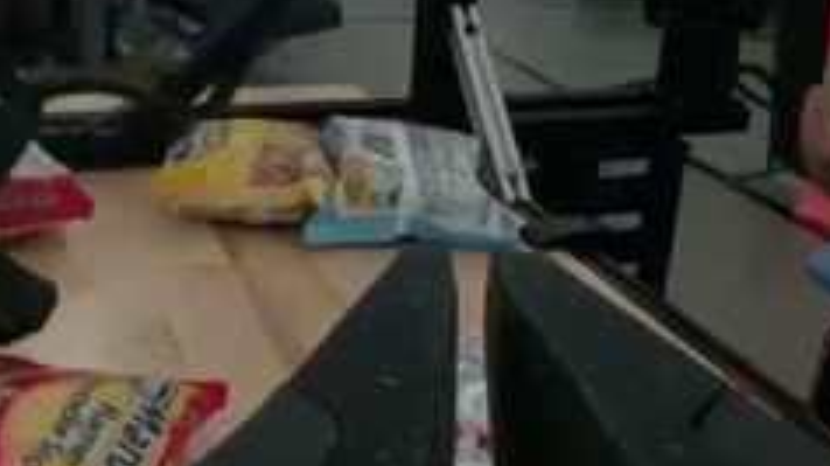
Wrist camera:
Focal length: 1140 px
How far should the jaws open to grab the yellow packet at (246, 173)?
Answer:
10.6 centimetres
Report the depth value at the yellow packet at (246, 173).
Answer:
Roughly 68.7 centimetres from the viewpoint.
